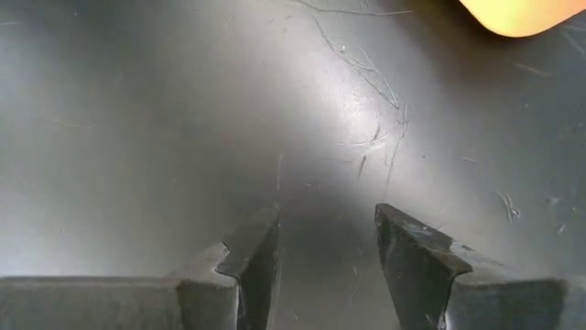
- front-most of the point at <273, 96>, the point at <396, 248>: The point at <396, 248>
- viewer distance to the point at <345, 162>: 0.160 metres
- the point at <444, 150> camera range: 0.156 metres
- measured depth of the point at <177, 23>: 0.176 metres
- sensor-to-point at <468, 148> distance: 0.154 metres
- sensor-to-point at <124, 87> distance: 0.175 metres
